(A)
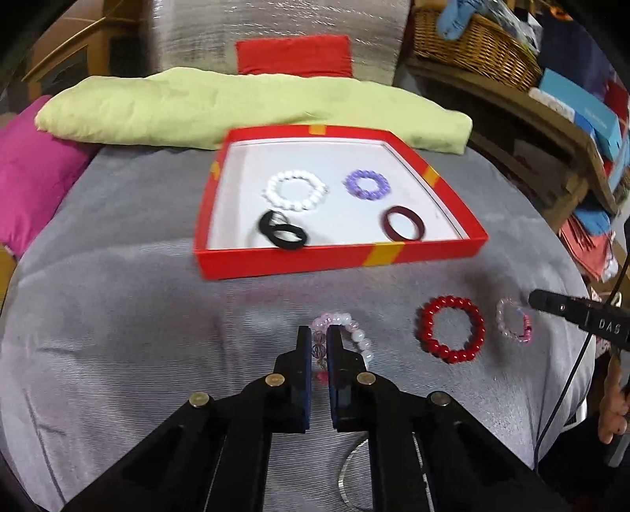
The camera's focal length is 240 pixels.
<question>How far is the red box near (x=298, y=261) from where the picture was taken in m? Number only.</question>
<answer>0.169</answer>
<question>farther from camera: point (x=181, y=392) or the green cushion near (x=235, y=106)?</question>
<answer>green cushion near (x=235, y=106)</answer>
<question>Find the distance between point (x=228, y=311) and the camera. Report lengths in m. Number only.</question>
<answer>0.157</answer>
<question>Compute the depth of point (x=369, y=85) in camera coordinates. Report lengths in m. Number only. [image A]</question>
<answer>0.393</answer>
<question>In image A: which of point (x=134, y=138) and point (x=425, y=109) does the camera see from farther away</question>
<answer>point (x=425, y=109)</answer>
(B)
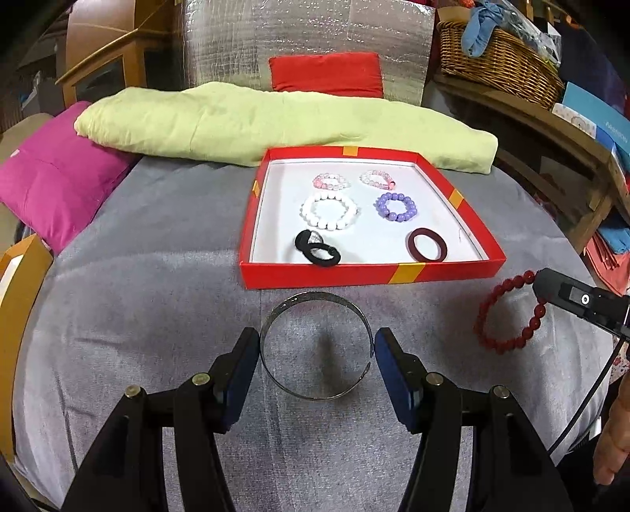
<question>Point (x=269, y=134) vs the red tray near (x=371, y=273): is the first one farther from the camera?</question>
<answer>Yes.</answer>
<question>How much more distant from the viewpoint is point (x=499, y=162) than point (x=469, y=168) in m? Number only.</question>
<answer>0.275</answer>
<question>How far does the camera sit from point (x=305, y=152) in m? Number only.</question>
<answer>0.360</answer>
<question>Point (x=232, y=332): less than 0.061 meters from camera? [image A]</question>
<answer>No.</answer>
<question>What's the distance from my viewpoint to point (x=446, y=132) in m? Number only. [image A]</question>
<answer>0.385</answer>
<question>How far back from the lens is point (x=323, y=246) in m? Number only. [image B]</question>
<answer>0.206</answer>
